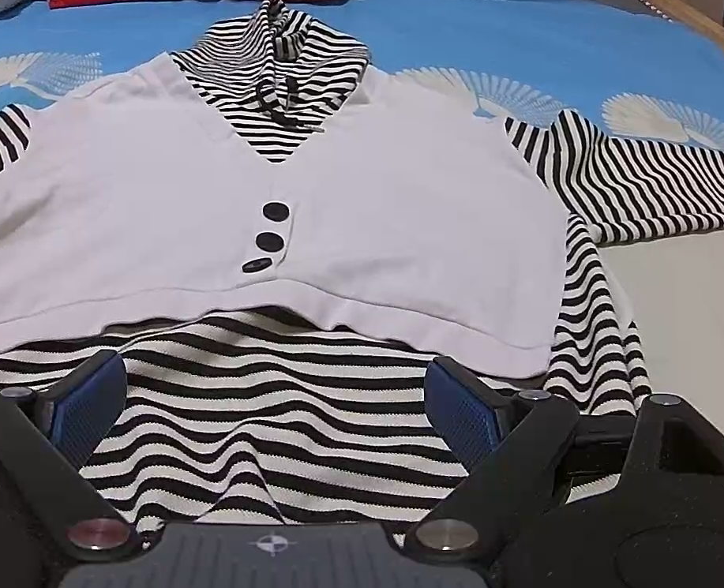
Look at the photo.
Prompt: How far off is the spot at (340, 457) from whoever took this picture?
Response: 29.8 centimetres

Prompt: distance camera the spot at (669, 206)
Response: 52.1 centimetres

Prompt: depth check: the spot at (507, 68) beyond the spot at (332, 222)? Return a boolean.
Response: true

